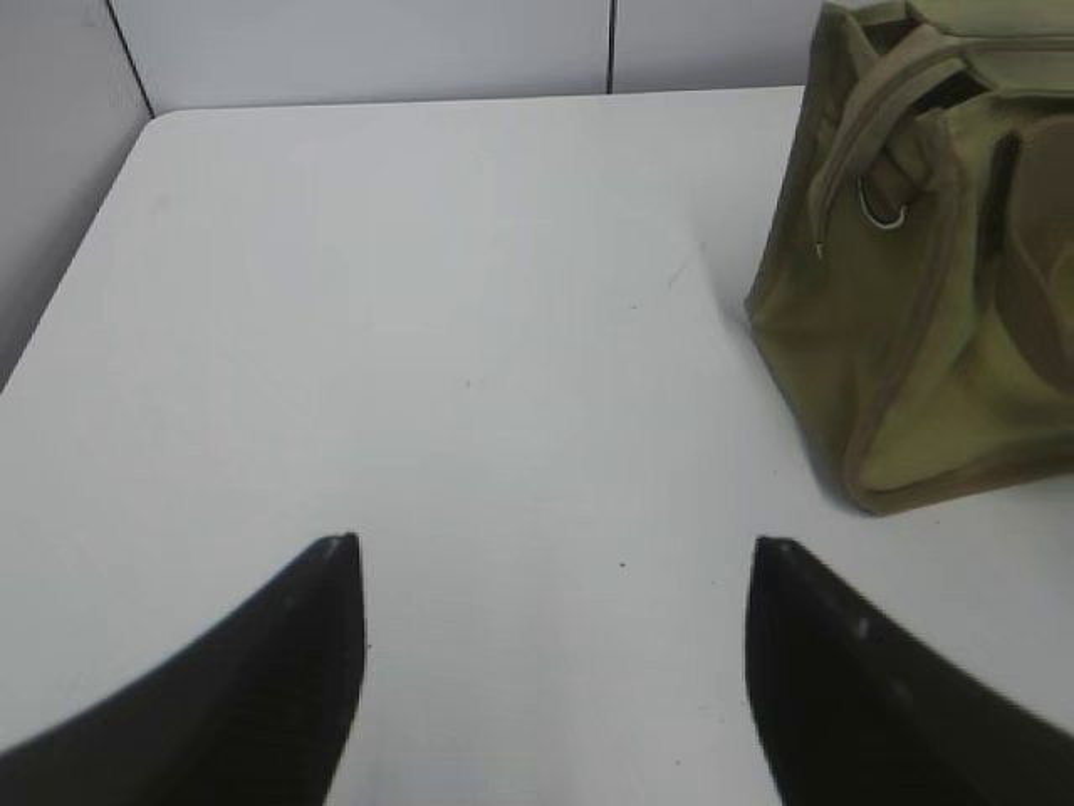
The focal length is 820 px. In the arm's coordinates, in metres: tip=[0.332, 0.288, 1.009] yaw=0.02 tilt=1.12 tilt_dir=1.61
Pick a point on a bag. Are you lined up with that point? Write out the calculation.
Bag: pixel (940, 286)
Going straight down, the gripper lands: below the picture
Gap right in the picture ≈ 0.150 m
Gap up in the picture ≈ 0.194 m
Picture right, in the arm's axes = (cos(yaw), sin(yaw)) = (cos(0.02), sin(0.02)) = (1.000, 0.020)
Picture up, in the arm's axes = (-sin(yaw), cos(yaw)) = (-0.020, 1.000)
Move = gap right × picture right + gap up × picture up = 0.150 × (1.000, 0.020) + 0.194 × (-0.020, 1.000) = (0.146, 0.197) m
Target = tip + move = (0.332, 0.288) + (0.146, 0.197) = (0.478, 0.485) m
Length of the move = √(0.146² + 0.197²) = 0.245 m
Lined up (within 0.02 m)? 0.245 ≥ 0.02, so no
